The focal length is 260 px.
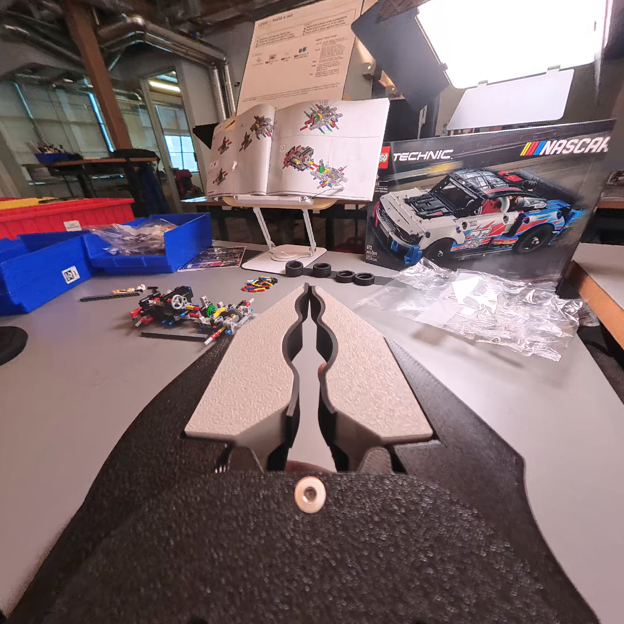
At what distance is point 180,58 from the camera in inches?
164.23

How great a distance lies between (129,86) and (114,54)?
930mm

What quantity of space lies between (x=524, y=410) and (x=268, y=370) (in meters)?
0.313

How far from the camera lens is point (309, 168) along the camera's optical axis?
56.6 centimetres

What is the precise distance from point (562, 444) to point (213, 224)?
13.585 feet

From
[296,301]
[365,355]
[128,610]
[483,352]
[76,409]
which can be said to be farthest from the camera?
[483,352]

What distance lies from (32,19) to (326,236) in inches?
199.04

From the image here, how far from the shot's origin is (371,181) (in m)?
0.536

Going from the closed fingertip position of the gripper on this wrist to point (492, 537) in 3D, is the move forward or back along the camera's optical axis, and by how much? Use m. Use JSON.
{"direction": "back", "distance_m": 0.108}

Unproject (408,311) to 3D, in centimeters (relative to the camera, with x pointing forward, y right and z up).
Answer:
(42.5, 15.7, 0.1)

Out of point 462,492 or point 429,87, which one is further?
point 429,87

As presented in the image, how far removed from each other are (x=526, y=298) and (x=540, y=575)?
429 mm

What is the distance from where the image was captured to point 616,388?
0.298 meters

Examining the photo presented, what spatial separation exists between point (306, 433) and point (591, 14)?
0.605 metres

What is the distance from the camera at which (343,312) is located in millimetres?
109

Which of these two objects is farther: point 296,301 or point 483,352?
point 483,352

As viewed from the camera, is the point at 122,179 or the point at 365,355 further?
the point at 122,179

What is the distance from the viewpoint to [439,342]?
1.245 feet

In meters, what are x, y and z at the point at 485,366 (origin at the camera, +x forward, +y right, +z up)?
(0.330, 0.219, -0.069)

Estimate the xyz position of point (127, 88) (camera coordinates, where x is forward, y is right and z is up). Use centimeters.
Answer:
(493.6, -348.3, 421.3)

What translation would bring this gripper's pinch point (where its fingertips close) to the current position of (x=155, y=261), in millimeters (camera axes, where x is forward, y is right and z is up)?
(496, -388, 112)

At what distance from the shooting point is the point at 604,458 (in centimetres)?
22.6

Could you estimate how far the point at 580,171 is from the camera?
357 mm

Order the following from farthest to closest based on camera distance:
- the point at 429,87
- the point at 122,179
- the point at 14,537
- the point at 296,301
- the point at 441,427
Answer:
the point at 122,179 → the point at 429,87 → the point at 14,537 → the point at 296,301 → the point at 441,427

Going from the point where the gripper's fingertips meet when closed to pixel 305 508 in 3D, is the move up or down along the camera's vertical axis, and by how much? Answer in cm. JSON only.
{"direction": "down", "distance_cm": 5.1}

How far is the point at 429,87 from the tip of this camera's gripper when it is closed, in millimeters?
586

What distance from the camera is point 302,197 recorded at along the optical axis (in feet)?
1.896
